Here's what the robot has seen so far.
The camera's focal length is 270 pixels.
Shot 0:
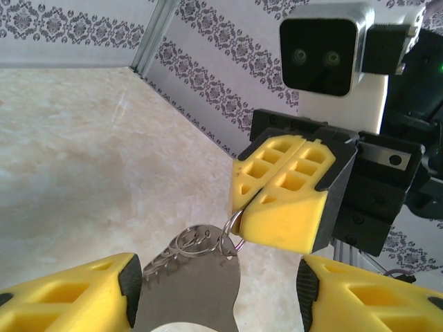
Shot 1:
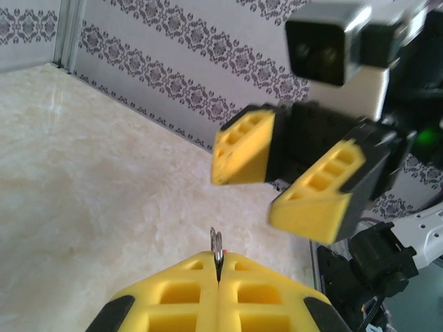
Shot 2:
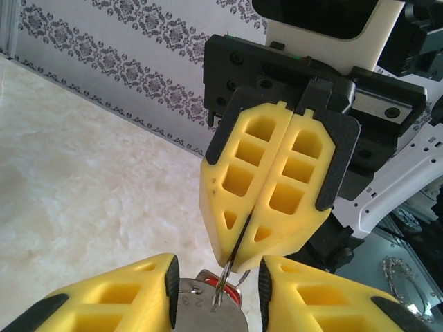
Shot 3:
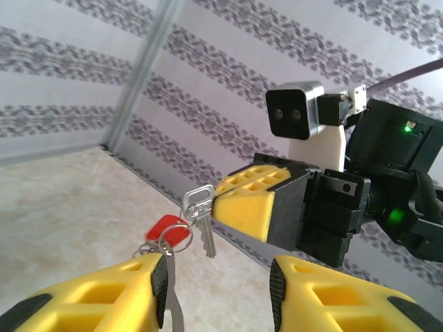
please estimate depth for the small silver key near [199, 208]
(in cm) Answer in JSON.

{"estimate_cm": 18}

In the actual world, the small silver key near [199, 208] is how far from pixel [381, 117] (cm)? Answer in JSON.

{"estimate_cm": 18}

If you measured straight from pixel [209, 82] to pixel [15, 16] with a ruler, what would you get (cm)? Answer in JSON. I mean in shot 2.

{"estimate_cm": 72}

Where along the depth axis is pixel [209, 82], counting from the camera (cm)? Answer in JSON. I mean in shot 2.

{"estimate_cm": 14}

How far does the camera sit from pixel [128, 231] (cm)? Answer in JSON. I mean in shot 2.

{"estimate_cm": 41}

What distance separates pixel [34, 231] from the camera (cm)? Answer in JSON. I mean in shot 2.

{"estimate_cm": 34}

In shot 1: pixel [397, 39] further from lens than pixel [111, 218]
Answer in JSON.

{"estimate": false}

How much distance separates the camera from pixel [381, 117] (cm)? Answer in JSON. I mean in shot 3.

{"estimate_cm": 24}

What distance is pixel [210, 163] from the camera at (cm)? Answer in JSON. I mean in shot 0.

{"estimate_cm": 62}

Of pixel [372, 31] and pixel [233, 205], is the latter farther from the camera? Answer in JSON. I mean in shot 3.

{"estimate": false}

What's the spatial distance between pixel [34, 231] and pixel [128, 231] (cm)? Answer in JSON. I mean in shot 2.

{"estimate_cm": 12}

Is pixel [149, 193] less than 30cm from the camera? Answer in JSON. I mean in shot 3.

{"estimate": false}

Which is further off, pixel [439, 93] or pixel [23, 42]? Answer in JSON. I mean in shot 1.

{"estimate": "pixel [23, 42]"}

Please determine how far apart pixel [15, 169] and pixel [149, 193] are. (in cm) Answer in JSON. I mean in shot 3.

{"estimate_cm": 28}

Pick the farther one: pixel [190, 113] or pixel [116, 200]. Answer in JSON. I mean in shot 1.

{"estimate": "pixel [190, 113]"}

